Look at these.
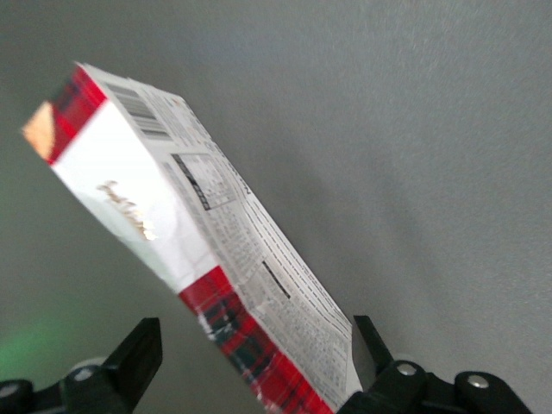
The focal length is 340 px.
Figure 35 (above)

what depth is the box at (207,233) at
124 mm
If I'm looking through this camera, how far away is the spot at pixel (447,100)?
168 mm
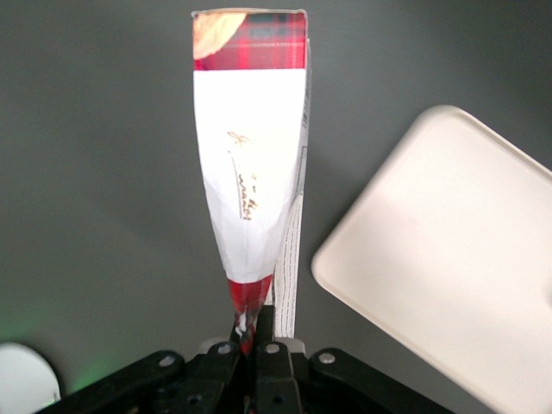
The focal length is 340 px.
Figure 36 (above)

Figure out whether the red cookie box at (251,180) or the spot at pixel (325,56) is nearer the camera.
the red cookie box at (251,180)
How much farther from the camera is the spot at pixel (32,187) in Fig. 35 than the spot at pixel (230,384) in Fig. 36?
142 mm
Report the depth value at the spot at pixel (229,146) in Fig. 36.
103 mm
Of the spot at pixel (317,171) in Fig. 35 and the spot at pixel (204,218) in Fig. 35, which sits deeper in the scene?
the spot at pixel (317,171) in Fig. 35
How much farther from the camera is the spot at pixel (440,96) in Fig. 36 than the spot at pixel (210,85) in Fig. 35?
172 mm
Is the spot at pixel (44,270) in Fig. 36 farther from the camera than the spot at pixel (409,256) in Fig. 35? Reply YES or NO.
YES
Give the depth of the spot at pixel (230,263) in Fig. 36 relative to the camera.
115 mm
